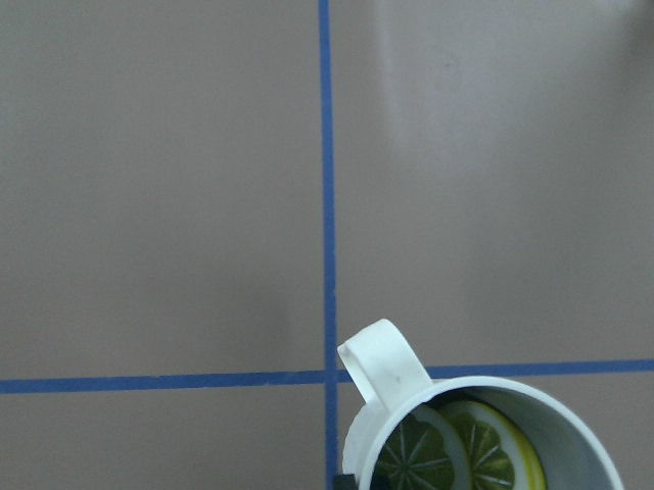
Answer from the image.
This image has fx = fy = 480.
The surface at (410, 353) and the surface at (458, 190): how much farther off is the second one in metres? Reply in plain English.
The distance from the camera to the surface at (458, 190) minus the distance to the surface at (410, 353) comes out to 0.228 m.

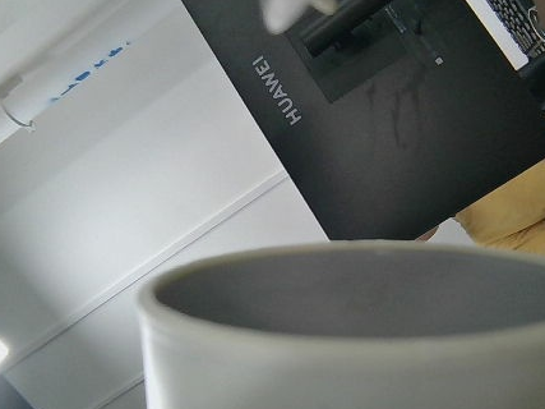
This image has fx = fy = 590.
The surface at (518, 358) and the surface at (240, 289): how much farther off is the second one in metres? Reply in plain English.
The distance from the camera to the surface at (240, 289) minus the distance to the surface at (518, 358) comes out to 0.054 m.

